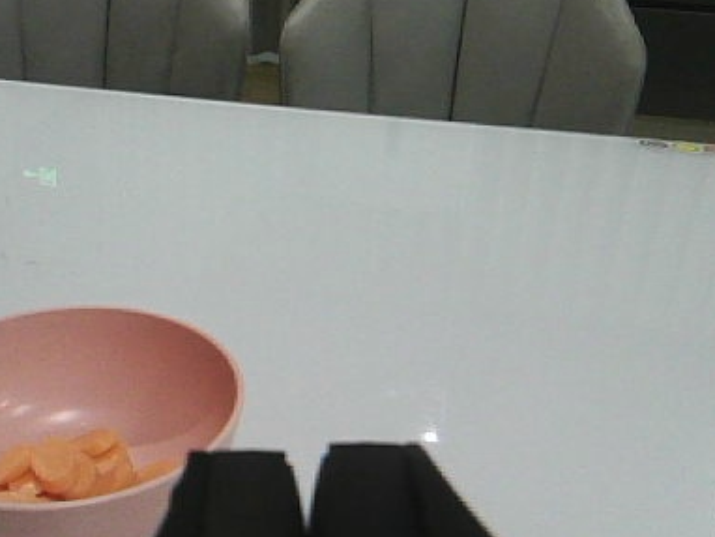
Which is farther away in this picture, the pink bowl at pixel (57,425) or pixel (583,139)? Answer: Pixel (583,139).
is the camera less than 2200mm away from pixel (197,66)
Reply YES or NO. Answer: YES.
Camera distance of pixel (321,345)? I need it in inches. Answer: 19.9in.
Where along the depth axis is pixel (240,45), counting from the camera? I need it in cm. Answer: 125.6cm.
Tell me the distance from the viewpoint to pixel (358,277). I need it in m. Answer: 0.584m.
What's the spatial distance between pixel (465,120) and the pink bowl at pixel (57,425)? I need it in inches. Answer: 39.4in.
